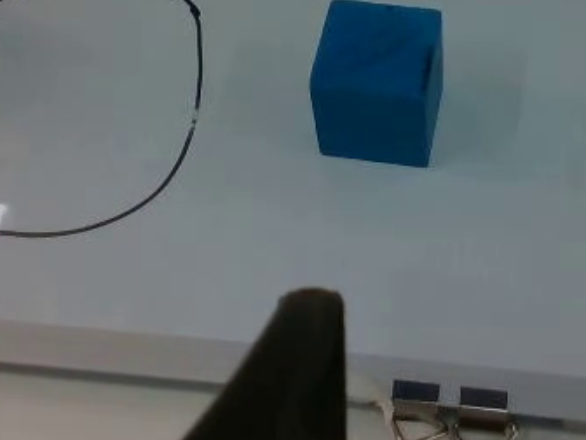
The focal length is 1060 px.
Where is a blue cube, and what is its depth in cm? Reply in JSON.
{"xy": [379, 81], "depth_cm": 43.1}
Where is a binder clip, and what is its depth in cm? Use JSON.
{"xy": [443, 414], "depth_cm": 39.7}
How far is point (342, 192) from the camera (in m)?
0.461
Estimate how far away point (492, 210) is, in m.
0.451
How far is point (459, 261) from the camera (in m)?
0.436
